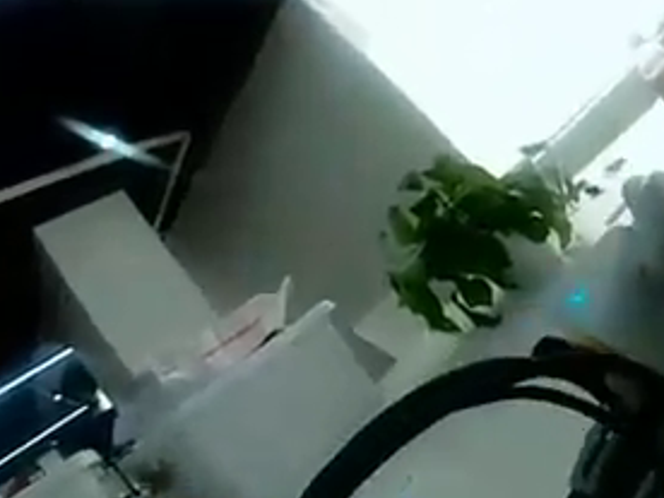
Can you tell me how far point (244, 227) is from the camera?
12.379 feet

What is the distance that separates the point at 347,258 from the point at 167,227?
1931mm

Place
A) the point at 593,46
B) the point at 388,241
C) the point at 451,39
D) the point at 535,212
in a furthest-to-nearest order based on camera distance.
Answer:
the point at 451,39 → the point at 593,46 → the point at 388,241 → the point at 535,212

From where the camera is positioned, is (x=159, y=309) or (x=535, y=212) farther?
(x=159, y=309)

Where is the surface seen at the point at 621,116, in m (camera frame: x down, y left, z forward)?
(-0.621, -1.362, 2.041)

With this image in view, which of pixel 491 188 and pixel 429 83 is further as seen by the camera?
pixel 429 83

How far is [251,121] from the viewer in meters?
3.356

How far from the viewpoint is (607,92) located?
2045 millimetres

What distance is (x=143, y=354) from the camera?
2672mm

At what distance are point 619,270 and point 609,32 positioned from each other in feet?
7.734

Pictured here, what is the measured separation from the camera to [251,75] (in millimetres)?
3211

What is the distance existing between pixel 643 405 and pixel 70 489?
0.633 m

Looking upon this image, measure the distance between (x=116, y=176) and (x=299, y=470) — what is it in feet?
10.141

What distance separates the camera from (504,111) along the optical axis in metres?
2.410

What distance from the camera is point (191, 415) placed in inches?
25.22

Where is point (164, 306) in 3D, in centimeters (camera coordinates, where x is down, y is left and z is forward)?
(34.5, 100.1, 292.1)

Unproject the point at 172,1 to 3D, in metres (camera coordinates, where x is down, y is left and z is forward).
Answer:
(-1.380, 0.860, 2.470)

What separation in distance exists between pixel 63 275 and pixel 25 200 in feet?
1.958

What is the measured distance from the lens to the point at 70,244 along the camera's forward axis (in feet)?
9.281

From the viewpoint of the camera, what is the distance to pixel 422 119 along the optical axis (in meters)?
2.646

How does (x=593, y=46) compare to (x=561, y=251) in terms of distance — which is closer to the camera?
(x=561, y=251)

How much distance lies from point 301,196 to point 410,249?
2.404m

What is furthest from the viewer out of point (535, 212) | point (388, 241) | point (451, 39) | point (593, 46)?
point (451, 39)
